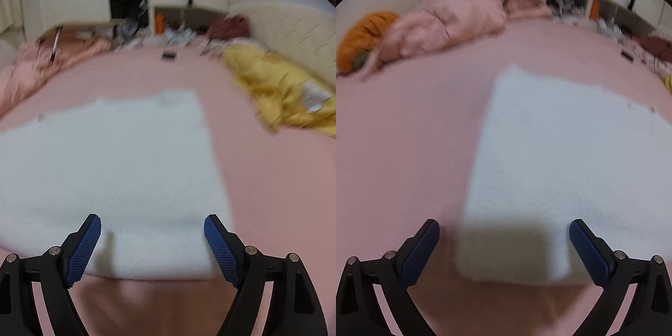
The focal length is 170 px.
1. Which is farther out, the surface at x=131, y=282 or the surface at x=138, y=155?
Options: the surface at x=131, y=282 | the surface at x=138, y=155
the surface at x=138, y=155
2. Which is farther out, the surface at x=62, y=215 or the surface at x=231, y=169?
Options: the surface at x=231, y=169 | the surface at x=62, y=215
the surface at x=231, y=169
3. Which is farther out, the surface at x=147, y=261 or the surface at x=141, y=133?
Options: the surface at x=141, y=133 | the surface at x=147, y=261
the surface at x=141, y=133
